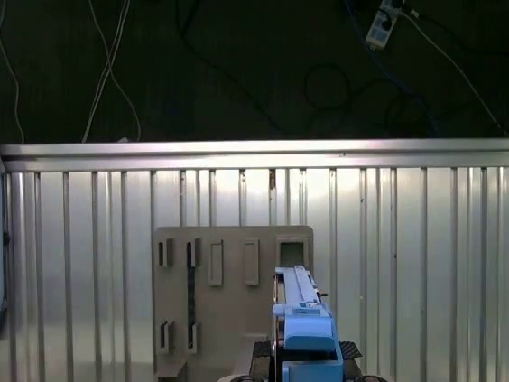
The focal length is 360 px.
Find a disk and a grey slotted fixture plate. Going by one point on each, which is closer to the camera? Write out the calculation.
Disk: at (299, 312), depth ≈ 14.2 cm
Grey slotted fixture plate: at (232, 271), depth ≈ 46.7 cm
Depths: 14.2 < 46.7
Closer to the camera: disk
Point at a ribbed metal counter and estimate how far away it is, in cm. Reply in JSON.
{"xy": [427, 271], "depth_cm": 47.1}
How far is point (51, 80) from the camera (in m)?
1.320
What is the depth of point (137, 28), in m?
1.306
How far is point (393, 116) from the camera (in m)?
1.281
